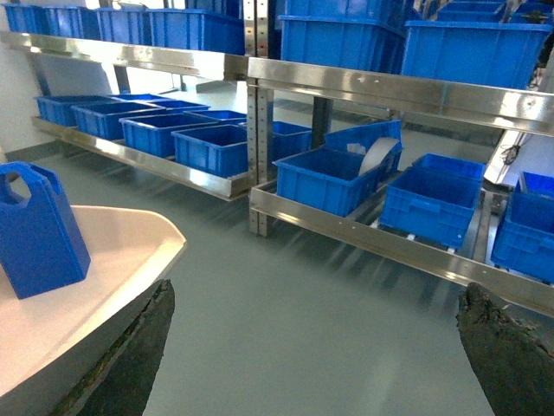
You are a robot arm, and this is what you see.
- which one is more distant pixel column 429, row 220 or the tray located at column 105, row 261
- pixel column 429, row 220
